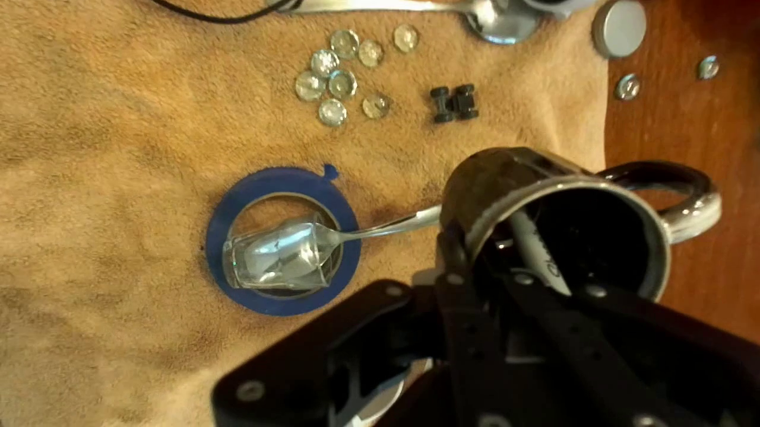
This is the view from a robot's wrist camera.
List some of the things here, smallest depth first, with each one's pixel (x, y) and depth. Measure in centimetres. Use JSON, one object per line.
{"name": "white marker", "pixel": [534, 251], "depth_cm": 16.2}
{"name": "metal spoon", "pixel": [288, 255], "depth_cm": 28.1}
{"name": "tan towel", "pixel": [124, 124], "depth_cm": 28.6}
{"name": "blue tape roll", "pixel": [261, 184], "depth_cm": 29.1}
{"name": "silver round lid", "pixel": [323, 61], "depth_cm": 29.7}
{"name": "silver round lid", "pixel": [345, 43], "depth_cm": 29.8}
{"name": "silver round lid", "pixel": [309, 87], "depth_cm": 30.2}
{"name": "silver round lid", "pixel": [370, 53], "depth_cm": 30.3}
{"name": "silver round lid", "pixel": [405, 36], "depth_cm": 30.4}
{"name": "silver round lid", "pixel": [342, 84], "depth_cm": 30.6}
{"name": "silver round lid", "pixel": [332, 112], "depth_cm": 30.8}
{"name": "clear glass bead", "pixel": [376, 105], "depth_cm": 31.5}
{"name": "silver round lid", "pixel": [619, 28], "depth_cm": 33.1}

